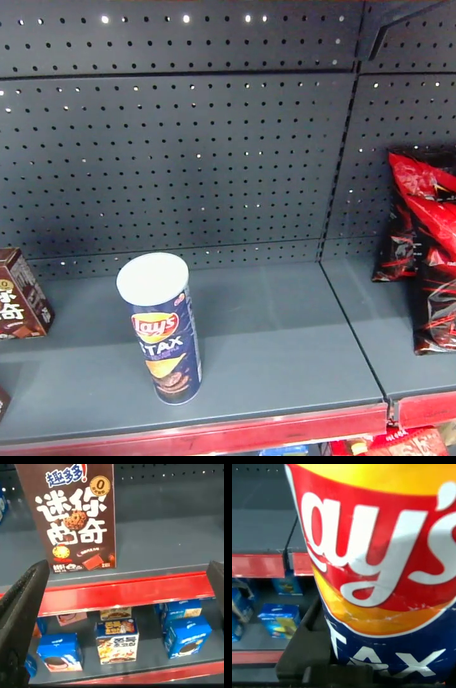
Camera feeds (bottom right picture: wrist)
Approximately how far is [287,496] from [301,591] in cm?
38.3

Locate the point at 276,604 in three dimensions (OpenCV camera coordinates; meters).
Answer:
(-0.192, 0.084, 0.620)

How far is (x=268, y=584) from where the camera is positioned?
81.8 centimetres

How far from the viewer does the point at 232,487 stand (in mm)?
499

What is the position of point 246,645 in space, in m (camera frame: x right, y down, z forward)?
(-0.295, 0.214, 0.672)

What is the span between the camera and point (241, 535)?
0.382 metres

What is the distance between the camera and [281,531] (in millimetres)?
386

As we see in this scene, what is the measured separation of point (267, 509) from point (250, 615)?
0.432 meters

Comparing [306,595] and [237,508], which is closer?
[237,508]

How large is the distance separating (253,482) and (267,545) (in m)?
0.245

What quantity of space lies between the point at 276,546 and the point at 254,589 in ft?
1.546

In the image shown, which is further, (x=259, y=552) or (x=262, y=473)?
(x=262, y=473)

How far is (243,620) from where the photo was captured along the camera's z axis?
70.8 cm

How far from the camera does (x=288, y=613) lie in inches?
23.46

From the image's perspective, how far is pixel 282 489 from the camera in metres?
0.492

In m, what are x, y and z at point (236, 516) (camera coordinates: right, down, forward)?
(-0.205, -0.114, 0.423)

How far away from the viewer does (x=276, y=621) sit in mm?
612

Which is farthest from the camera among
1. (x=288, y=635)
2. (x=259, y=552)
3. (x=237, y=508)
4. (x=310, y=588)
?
(x=310, y=588)

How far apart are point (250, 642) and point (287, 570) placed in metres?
0.416

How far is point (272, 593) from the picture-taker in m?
0.793

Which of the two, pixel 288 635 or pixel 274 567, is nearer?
pixel 274 567

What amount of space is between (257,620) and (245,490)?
0.421m

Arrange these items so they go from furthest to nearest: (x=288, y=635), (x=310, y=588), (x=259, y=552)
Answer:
(x=310, y=588) → (x=288, y=635) → (x=259, y=552)
